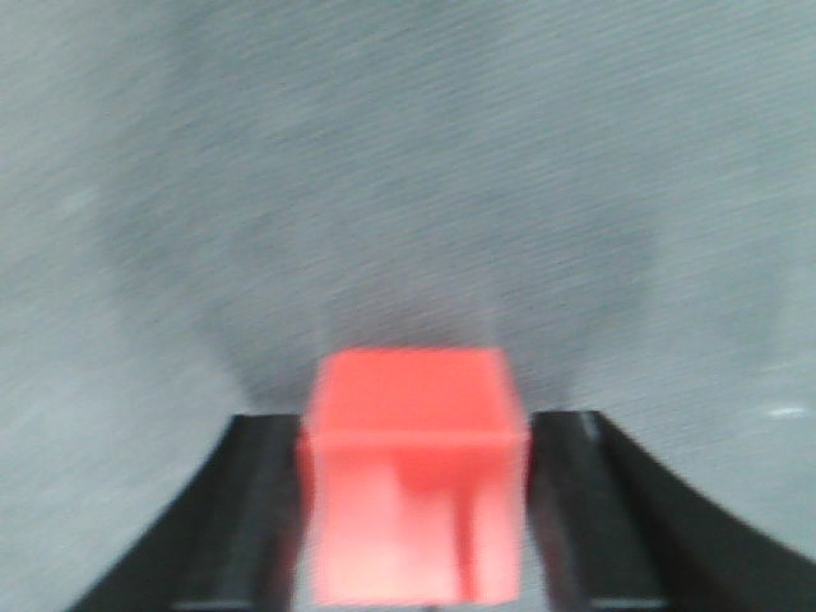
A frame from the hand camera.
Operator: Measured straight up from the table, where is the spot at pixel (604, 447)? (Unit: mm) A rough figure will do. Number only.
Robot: 33
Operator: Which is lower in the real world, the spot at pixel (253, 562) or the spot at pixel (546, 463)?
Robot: spot at pixel (546, 463)
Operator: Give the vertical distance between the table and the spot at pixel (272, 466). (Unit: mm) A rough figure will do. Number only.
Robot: 40
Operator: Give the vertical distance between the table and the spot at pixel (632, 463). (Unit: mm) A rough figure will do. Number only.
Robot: 40
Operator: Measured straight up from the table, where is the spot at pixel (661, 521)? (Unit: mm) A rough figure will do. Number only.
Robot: 55
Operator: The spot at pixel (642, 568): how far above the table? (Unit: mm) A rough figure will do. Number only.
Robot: 60
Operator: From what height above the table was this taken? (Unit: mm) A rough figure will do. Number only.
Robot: 118
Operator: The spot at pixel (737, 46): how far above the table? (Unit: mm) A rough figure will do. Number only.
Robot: 0
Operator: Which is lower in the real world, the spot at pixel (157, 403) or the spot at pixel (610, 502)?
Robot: spot at pixel (157, 403)
